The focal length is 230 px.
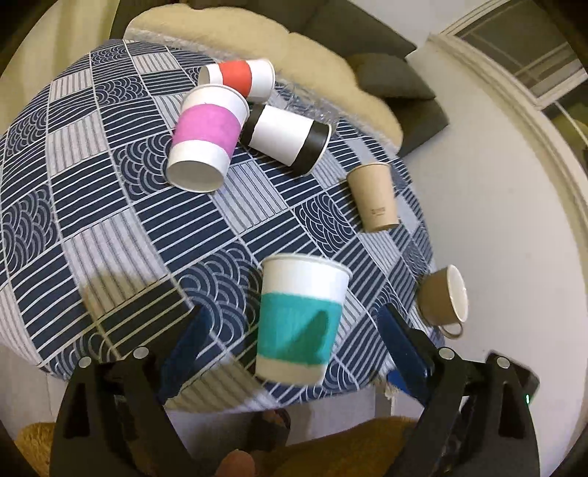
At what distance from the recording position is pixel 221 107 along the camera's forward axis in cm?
17.1

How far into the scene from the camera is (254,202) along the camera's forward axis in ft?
0.766

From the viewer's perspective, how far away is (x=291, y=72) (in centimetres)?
56.5

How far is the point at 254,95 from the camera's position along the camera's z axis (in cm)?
25.8

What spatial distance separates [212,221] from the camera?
0.655 ft

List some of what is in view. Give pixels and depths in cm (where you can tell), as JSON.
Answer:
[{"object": "red-banded cup", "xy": [238, 77], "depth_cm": 22.4}, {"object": "brown mug", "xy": [443, 295], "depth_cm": 28.9}, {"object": "black-banded cup", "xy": [286, 138], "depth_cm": 22.7}, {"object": "teal band", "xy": [299, 323]}, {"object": "pink-banded cup", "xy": [205, 139], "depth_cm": 16.0}, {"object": "patterned tablecloth", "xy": [110, 206], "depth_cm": 14.7}]

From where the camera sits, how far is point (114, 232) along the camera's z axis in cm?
14.4

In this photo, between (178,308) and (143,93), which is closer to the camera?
(178,308)

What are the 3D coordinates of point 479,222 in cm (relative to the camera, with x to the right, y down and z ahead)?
(61.5, -7.9, 57.4)

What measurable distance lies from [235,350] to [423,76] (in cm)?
137.9

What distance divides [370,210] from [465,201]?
0.616m

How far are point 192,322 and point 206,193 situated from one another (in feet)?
0.487

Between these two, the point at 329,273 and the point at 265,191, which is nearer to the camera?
the point at 329,273

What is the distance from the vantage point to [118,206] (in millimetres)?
152

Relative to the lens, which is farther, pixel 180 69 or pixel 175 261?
pixel 180 69

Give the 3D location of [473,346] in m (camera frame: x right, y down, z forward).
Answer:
(0.553, 0.312, 0.490)

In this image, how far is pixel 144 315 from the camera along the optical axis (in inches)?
5.41

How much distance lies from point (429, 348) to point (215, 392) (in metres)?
0.156
